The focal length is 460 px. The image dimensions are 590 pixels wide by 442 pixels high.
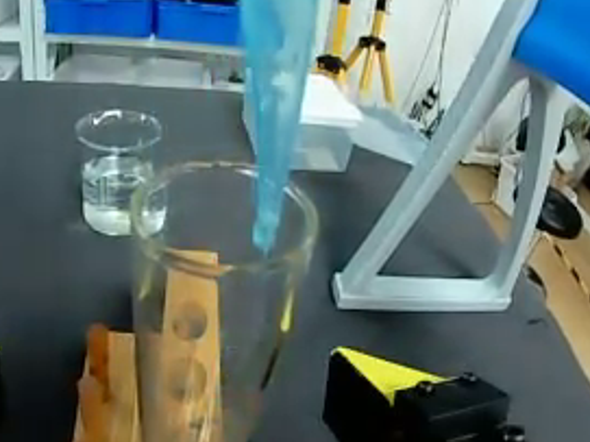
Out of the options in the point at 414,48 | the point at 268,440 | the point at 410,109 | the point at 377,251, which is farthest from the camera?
the point at 410,109

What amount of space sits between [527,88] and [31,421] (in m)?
3.02

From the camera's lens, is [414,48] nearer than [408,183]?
No

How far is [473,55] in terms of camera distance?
2.47m

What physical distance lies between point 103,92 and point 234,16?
1115 mm

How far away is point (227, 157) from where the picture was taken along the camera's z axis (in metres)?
0.48

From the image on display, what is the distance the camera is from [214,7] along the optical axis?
58.23 inches

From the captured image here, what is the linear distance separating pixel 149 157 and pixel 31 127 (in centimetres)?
23.7

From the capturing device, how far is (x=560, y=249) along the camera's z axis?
208.8 centimetres

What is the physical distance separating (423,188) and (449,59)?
249.6 centimetres

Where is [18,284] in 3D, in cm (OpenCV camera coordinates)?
(-18.9, 4.7, 27.6)

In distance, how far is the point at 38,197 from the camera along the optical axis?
1.168ft

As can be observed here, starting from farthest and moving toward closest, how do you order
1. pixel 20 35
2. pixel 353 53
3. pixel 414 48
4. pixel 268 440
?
pixel 414 48, pixel 353 53, pixel 20 35, pixel 268 440

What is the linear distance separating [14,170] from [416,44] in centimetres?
237.9

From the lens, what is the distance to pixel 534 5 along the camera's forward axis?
0.22 m

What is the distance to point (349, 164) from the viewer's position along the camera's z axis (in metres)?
0.53

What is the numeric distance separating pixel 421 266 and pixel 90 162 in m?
0.29

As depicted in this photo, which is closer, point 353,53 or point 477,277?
point 477,277

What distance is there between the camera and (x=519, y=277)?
1.365 feet

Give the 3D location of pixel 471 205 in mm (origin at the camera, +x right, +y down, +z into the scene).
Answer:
(208, -15, 509)

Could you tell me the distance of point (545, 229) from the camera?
1466mm

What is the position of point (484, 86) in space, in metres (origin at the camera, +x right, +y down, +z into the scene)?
(0.117, -0.075, 0.249)

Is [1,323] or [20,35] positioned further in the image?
[20,35]
